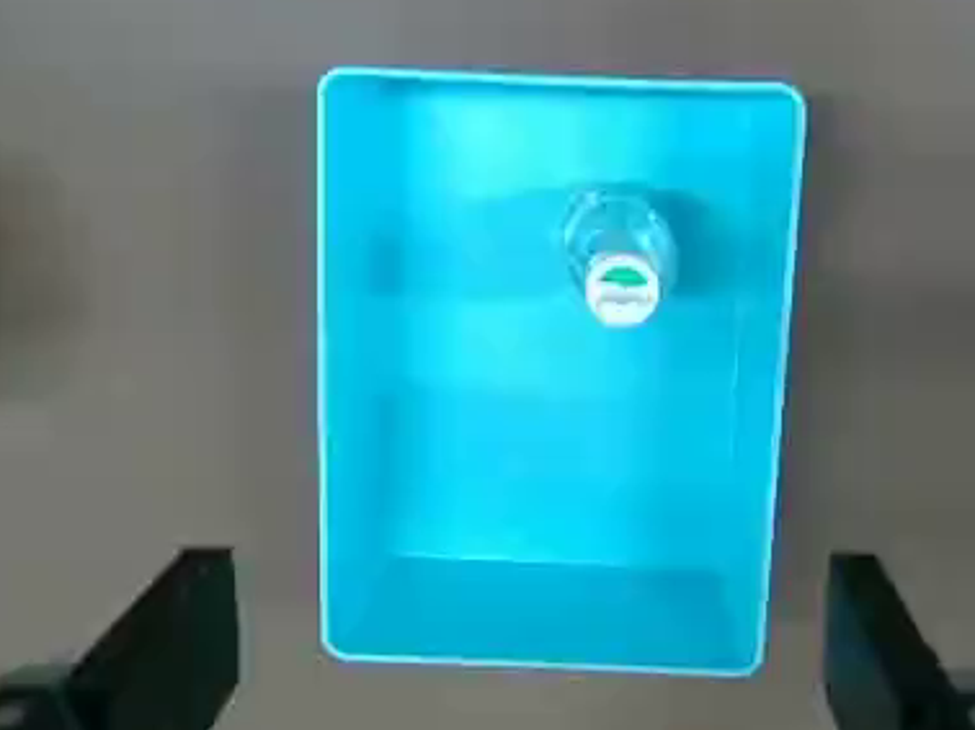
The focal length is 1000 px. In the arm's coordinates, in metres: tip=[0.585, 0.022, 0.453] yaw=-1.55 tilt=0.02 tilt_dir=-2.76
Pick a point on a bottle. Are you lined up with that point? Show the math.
Bottle: at (617, 259)
Spot straight below the gripper: (579, 256)
Gap right in the image ~ 0.017 m
Gap up in the image ~ 0.005 m
Image right, in the arm's axes = (cos(yaw), sin(yaw)) = (cos(-1.55), sin(-1.55)) = (0.021, -1.000)
Image up, in the arm's axes = (-sin(yaw), cos(yaw)) = (1.000, 0.021)
Move = gap right * image right + gap up * image up = 0.017 * (0.021, -1.000) + 0.005 * (1.000, 0.021) = (0.005, -0.017) m
New position = tip + move = (0.585, 0.022) + (0.005, -0.017) = (0.590, 0.005) m
Length of the move = sqrt(0.005**2 + (-0.017)**2) = 0.018 m
Lined up (within 0.02 m)? 0.018 < 0.02, so yes
